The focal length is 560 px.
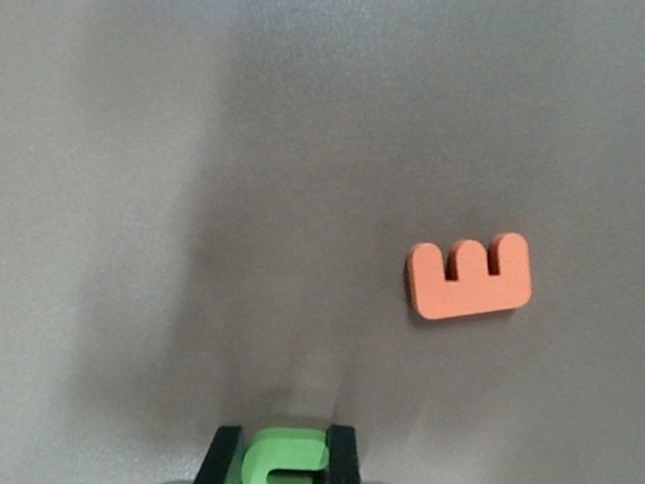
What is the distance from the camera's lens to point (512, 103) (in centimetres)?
15.7

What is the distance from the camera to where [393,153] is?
0.510 ft

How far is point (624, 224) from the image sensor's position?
16.0 centimetres

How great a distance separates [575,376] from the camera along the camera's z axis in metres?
0.161

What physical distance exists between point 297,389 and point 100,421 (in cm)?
5.6

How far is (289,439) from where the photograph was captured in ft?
0.499

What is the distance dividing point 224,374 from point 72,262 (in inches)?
2.05

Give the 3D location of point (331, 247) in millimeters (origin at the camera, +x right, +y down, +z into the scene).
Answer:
(2, 2, 156)

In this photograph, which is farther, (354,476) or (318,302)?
(318,302)

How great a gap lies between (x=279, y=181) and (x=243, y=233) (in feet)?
0.057

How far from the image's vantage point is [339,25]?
153 millimetres

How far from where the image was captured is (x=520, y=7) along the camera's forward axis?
15.5cm

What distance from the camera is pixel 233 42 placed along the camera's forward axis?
0.152 meters

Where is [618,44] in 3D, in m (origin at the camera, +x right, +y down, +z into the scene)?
(0.082, -0.055, 0.157)

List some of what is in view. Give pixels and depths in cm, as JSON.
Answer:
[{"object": "small green letter", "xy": [277, 452], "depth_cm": 15.1}, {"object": "orange letter", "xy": [471, 276], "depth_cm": 15.1}]

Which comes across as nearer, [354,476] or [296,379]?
[354,476]

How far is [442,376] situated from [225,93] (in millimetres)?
99
